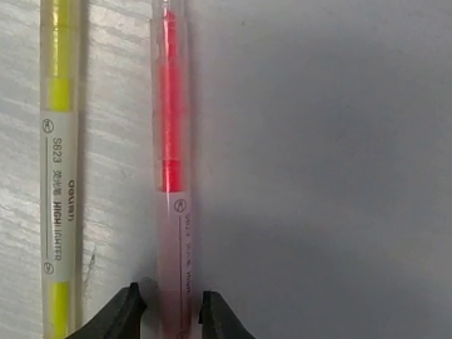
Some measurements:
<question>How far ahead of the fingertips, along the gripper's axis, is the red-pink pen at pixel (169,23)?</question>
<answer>4.2 cm.</answer>
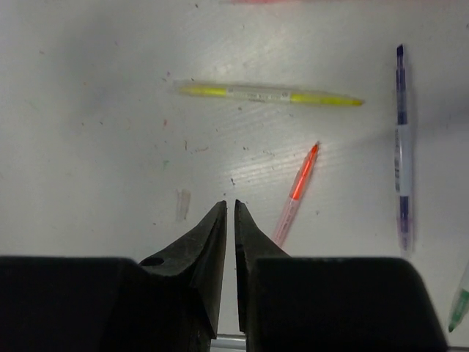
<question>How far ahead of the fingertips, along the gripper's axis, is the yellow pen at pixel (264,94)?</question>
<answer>9.7 cm.</answer>
